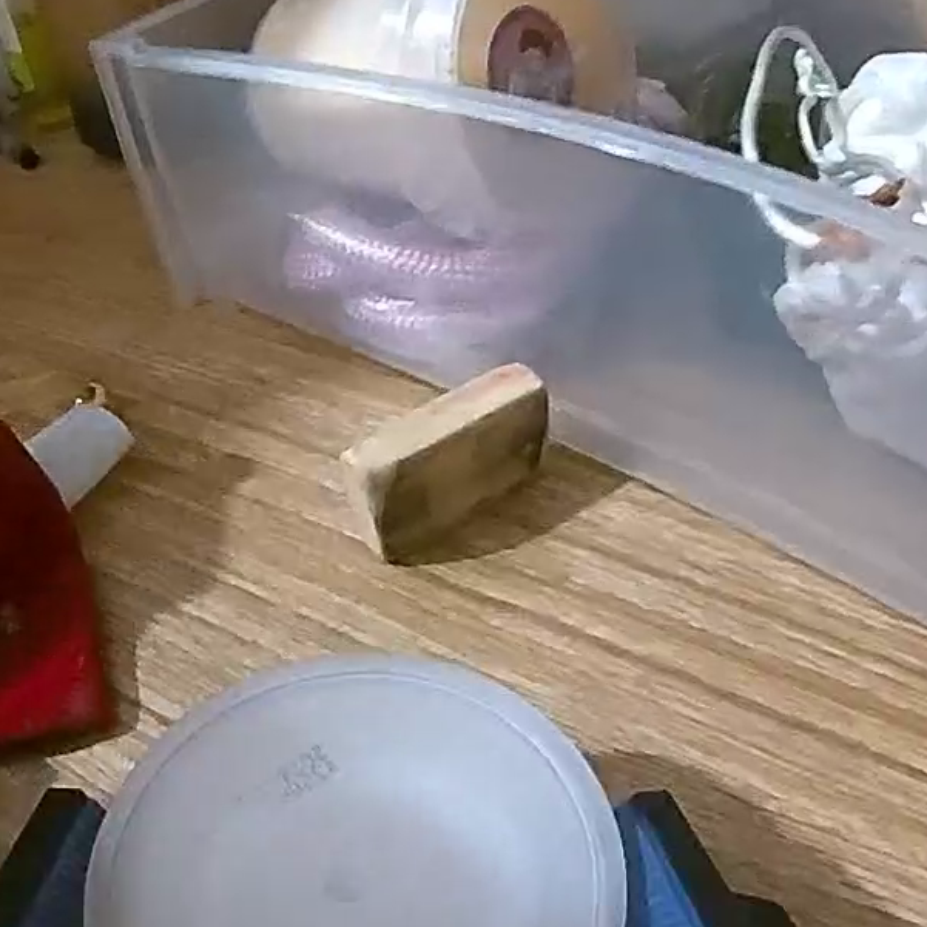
**Question:** If I tell someone to run a cable straight from the camera to one object, which needs less cable, the wooden block at <448, 457> or the white round lid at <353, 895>?
**Answer:** the white round lid

**Question:** If the two were slid sideways, each keeping its distance from the camera, until they overlapped in the picture, which of the wooden block at <448, 457> or the white round lid would be on top?
**Answer:** the white round lid

